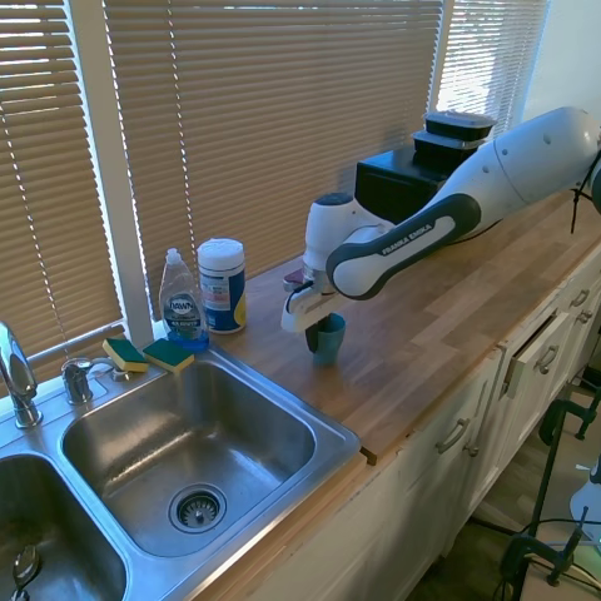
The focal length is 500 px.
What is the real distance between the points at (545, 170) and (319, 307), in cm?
45.4
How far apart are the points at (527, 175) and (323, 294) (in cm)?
41.0
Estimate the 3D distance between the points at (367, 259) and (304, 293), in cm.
19.2
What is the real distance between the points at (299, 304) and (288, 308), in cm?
2.3
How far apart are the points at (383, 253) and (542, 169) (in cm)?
23.6
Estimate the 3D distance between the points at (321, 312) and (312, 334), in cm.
6.3
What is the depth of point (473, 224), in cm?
71.3
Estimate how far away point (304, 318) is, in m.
0.96
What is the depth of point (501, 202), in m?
0.70
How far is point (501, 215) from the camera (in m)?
0.72
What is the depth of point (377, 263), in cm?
78.0
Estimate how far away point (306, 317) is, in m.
0.96
